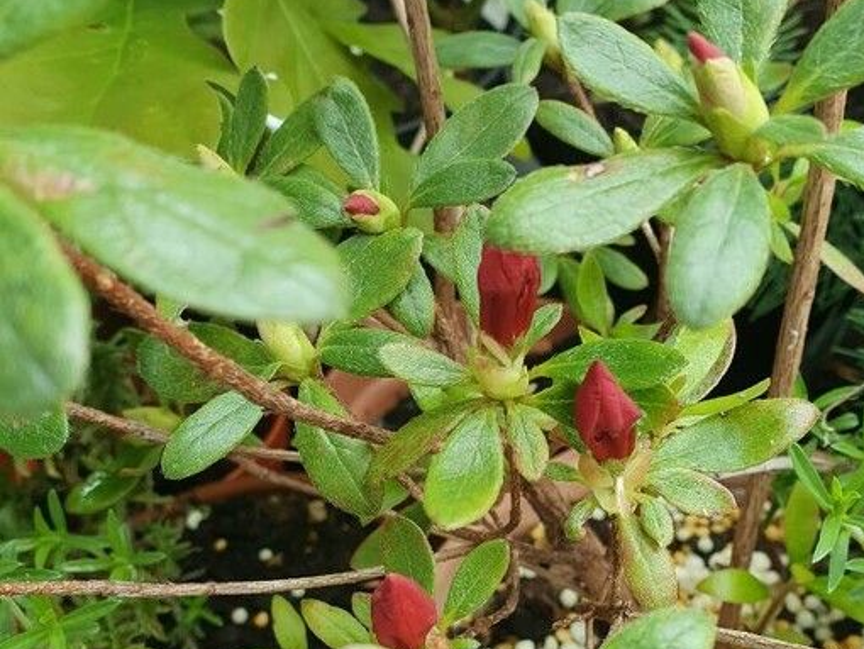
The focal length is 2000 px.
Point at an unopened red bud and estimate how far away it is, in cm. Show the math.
Location: (605, 416)
Endpoints: (593, 361), (615, 458)
Span in the image = √((615 - 593)² + (458 - 361)²) = 99 px
Actual span ≈ 2.0 cm
Distance from the camera = focal length × actual span / span in the image = 2000 × 2.0 / 99 = 40.4 cm
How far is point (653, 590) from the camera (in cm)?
44.3
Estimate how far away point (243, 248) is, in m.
0.291
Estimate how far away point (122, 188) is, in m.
0.301
